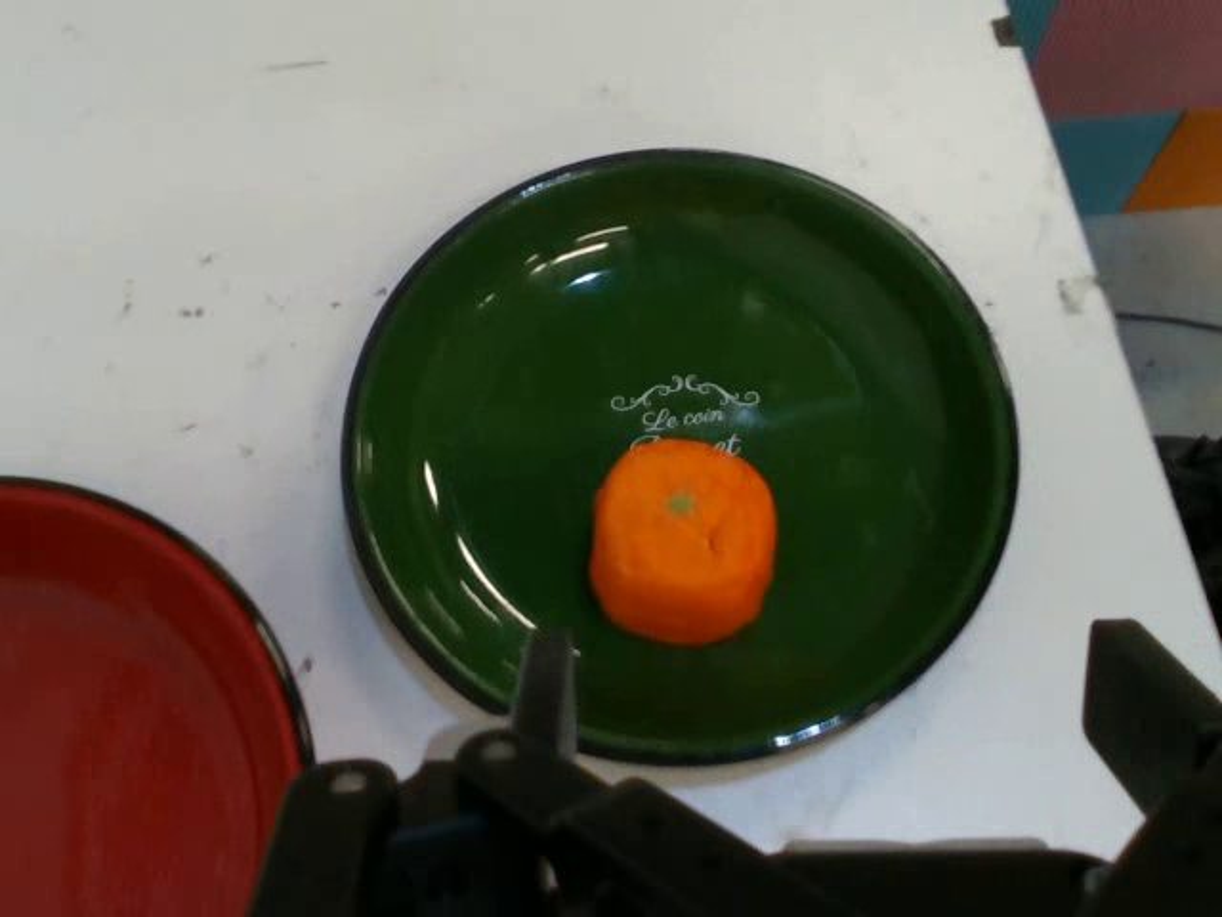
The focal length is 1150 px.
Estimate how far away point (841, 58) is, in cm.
49.2
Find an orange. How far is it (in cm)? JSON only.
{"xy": [684, 543], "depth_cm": 35.4}
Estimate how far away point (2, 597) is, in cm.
39.1
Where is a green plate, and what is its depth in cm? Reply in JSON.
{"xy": [860, 323], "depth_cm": 43.0}
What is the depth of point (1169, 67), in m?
0.934
